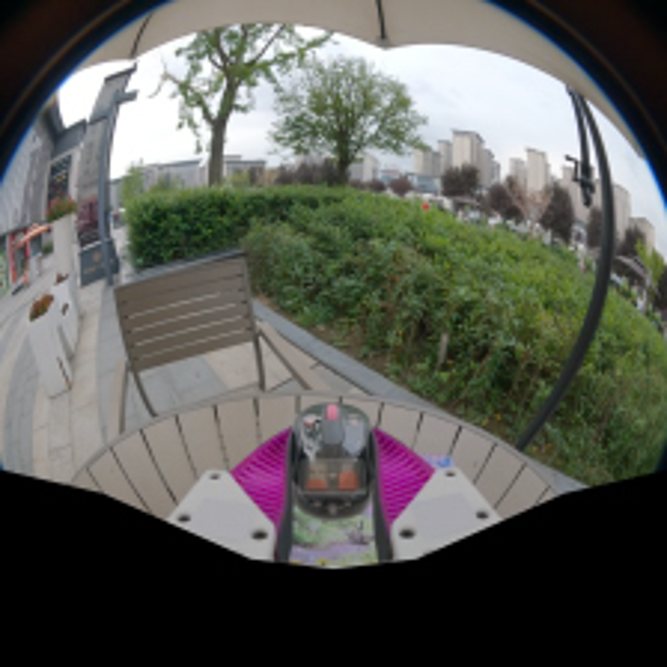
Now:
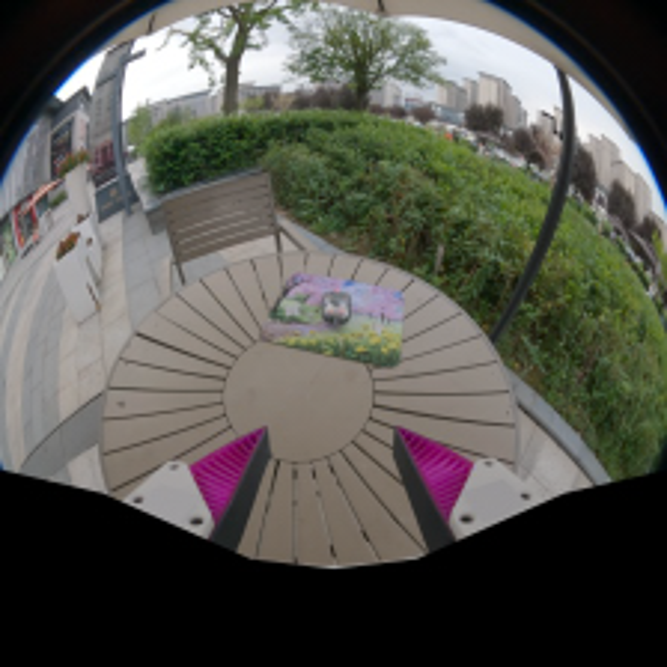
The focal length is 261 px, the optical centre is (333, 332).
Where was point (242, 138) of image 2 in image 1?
[224, 214]
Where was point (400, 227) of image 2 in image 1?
[397, 317]
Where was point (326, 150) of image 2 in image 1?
[311, 229]
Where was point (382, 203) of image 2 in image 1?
[375, 290]
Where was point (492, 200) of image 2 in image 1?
[496, 273]
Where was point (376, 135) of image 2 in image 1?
[363, 210]
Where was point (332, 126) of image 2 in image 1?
[315, 203]
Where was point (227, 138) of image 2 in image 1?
[209, 212]
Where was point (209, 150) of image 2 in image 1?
[190, 225]
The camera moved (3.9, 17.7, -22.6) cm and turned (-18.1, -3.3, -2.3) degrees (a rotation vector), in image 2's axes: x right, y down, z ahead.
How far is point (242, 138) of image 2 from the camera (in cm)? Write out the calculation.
Same point in image 1: (224, 214)
Lens distortion: too large to triangulate
Depth by eye ≈ 262.9 cm
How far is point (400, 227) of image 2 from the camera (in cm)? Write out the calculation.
Same point in image 1: (397, 317)
Lens distortion: too large to triangulate
Depth by eye ≈ 180.7 cm
